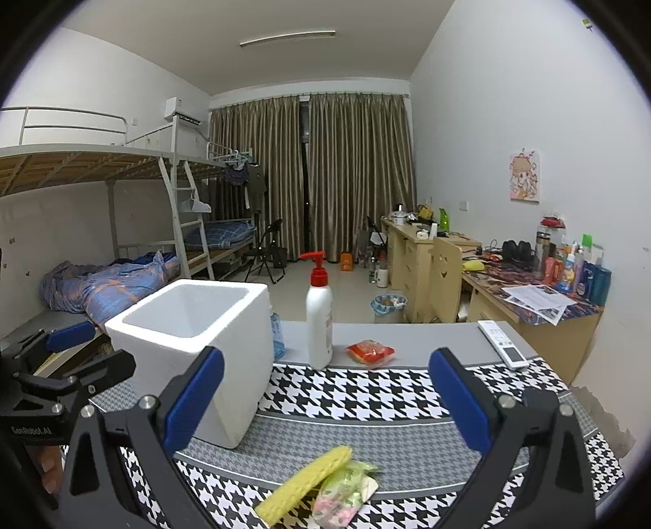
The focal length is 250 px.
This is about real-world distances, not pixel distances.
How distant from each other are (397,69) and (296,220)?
296.7 cm

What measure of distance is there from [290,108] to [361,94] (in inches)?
45.26

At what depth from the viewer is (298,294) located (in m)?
2.71

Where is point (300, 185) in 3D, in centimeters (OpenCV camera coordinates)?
(-40.0, -142.1, 366.4)

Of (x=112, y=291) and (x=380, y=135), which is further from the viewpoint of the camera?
(x=380, y=135)

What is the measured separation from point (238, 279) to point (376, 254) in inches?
72.90

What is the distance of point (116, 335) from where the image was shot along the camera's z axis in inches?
8.43

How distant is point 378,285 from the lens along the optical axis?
2.89 m

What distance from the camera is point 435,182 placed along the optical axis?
2.64 metres

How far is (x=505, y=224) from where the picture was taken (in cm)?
133.3

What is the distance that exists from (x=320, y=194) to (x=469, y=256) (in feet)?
9.50

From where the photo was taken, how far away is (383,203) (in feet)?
11.96

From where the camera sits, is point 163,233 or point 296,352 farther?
point 163,233

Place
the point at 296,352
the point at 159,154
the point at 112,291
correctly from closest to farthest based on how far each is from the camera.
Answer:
the point at 296,352
the point at 112,291
the point at 159,154

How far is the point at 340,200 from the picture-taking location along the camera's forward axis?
3675 mm

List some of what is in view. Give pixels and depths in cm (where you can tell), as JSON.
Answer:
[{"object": "yellow foam net sleeve", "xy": [305, 484]}, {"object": "red snack packet", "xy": [370, 352], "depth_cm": 42.2}, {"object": "soft green-and-pink packet", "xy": [346, 488], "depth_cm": 17.7}, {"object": "white pump bottle", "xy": [320, 313], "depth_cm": 38.3}, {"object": "remote control", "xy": [503, 344], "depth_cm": 41.0}, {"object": "white foam box", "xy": [195, 350]}]

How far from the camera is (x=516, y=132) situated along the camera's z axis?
3.313 ft

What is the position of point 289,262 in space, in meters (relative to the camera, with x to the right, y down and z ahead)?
(-0.594, -0.244, 4.000)
